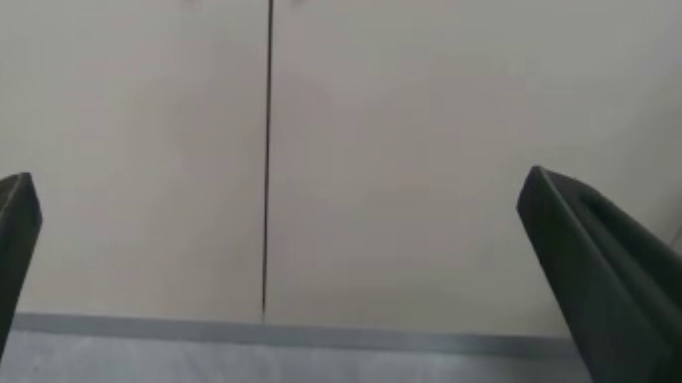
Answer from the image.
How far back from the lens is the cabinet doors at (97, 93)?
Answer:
53.3 centimeters
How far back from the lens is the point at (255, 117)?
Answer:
56.4 centimeters
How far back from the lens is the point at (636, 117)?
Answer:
59.8 centimeters
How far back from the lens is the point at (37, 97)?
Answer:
53.0 centimeters
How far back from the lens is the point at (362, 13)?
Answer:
50.9 centimeters
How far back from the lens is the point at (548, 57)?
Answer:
55.1 centimeters
